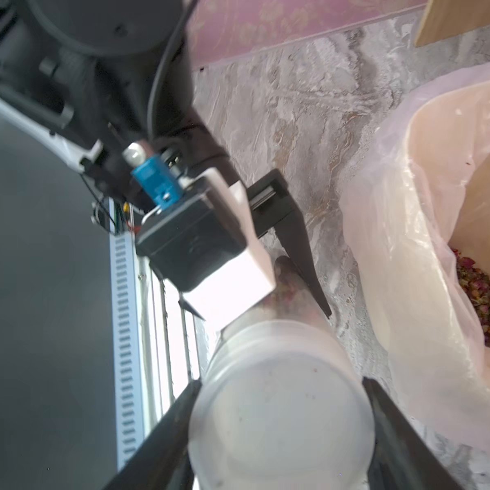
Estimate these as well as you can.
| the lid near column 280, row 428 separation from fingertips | 20 mm |
